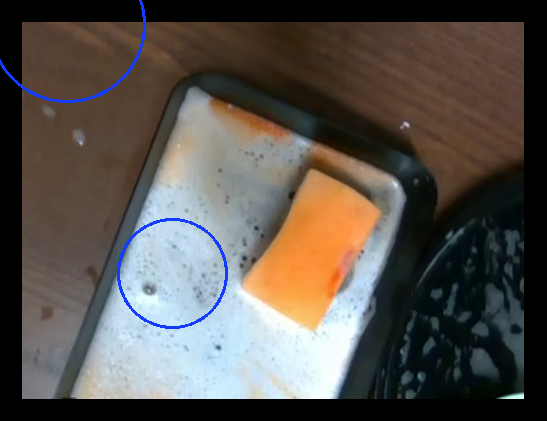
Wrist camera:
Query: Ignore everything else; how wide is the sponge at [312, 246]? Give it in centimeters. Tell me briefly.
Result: The estimated width of the sponge at [312, 246] is 5.4 centimetres.
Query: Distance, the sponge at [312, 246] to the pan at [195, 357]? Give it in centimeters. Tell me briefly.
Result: The estimated distance from the pan at [195, 357] to the sponge at [312, 246] is 10.9 centimetres.
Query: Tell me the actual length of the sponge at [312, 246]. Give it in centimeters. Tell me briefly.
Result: The actual length of the sponge at [312, 246] is close to 9.5 centimetres.
